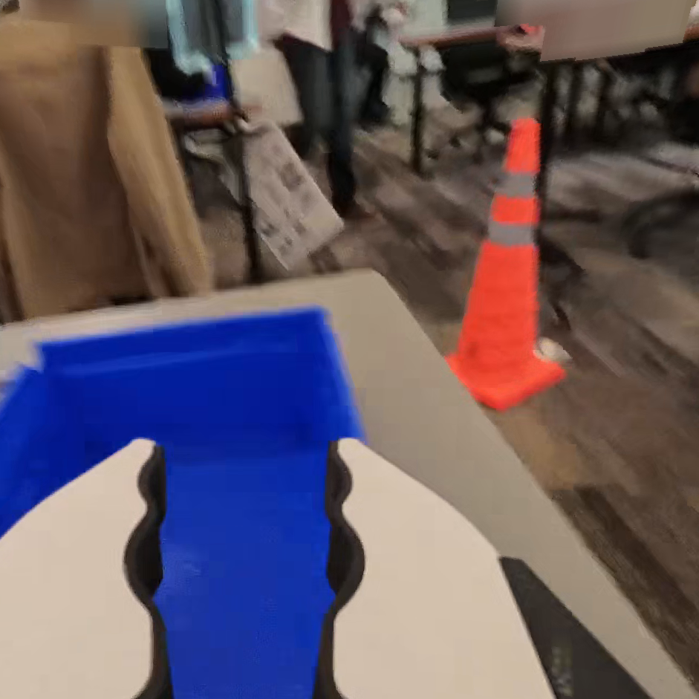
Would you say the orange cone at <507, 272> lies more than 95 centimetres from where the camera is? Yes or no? yes
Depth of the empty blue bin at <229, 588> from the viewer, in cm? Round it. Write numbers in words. thirty-three centimetres
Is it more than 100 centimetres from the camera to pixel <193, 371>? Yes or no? no
